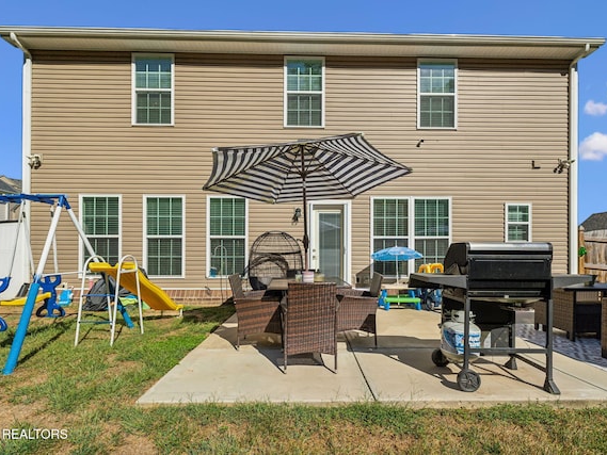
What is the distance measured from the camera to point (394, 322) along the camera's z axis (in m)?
5.64

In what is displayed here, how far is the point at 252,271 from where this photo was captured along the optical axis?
7.47 meters

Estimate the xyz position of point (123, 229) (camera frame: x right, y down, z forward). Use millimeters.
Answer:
(-3737, 45, 7576)

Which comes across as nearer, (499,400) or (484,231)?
(499,400)

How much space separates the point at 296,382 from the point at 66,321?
4525 mm

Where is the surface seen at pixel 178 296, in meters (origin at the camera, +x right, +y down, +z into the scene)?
(-2.54, 1.41, 7.40)

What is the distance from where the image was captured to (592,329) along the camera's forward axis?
4.70 m

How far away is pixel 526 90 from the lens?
770 cm

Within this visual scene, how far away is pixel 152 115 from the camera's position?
7663 millimetres

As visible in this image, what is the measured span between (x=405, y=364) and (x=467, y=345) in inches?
32.4

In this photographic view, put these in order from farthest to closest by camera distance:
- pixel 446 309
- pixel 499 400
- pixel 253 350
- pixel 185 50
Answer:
pixel 185 50 → pixel 253 350 → pixel 446 309 → pixel 499 400

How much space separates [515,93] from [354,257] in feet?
16.4

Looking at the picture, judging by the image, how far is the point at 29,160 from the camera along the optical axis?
7543 mm

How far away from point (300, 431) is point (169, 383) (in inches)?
54.6

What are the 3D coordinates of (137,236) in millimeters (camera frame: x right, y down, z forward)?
(-3453, 178, 7576)

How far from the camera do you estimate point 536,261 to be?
9.35 ft

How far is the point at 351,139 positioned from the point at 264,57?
4.46 metres

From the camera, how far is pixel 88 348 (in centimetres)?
429

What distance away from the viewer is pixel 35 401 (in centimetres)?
292

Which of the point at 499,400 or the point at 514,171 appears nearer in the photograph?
the point at 499,400

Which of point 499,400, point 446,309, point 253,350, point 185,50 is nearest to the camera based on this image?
point 499,400

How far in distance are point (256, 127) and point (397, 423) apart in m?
6.47
